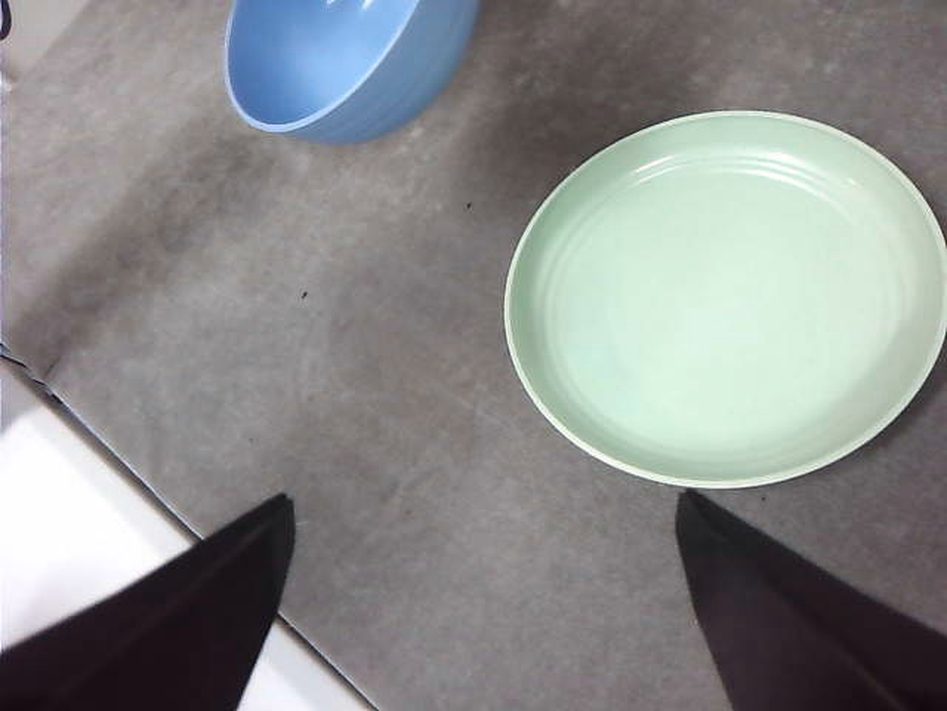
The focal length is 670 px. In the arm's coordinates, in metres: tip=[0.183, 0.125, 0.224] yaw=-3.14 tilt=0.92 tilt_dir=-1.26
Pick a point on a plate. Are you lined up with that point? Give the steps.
Plate: at (725, 296)
Where the gripper would land if lowered vertically: (657, 632)
Offset right in the image ≈ 0.053 m
Offset up in the image ≈ 0.154 m
Image right, in the arm's axes = (cos(yaw), sin(yaw)) = (cos(-3.14), sin(-3.14)) = (-1.000, -0.002)
Image up, in the arm's axes = (-sin(yaw), cos(yaw)) = (0.002, -1.000)
Move = offset right * image right + offset up * image up = 0.053 * (-1.000, -0.002) + 0.154 * (0.002, -1.000) = (-0.053, -0.154) m
Target = tip + move = (0.183, 0.125) + (-0.053, -0.154) = (0.130, -0.029) m
Distance to move = sqrt((-0.053)^2 + (-0.154)^2) = 0.163 m
Lined up (within 0.02 m)? 0.163 >= 0.02, so no
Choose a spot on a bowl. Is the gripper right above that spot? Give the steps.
Bowl: at (346, 67)
Where the gripper would land if lowered vertically: (657, 632)
Offset right in the image ≈ -0.144 m
Offset up in the image ≈ 0.326 m
Image right, in the arm's axes = (cos(yaw), sin(yaw)) = (cos(-3.14), sin(-3.14)) = (-1.000, -0.002)
Image up, in the arm's axes = (-sin(yaw), cos(yaw)) = (0.002, -1.000)
Move = offset right * image right + offset up * image up = -0.144 * (-1.000, -0.002) + 0.326 * (0.002, -1.000) = (0.145, -0.326) m
Target = tip + move = (0.183, 0.125) + (0.145, -0.326) = (0.328, -0.201) m
Distance to move = sqrt(0.145^2 + (-0.326)^2) = 0.357 m
Lined up (within 0.02 m)? 0.357 >= 0.02, so no
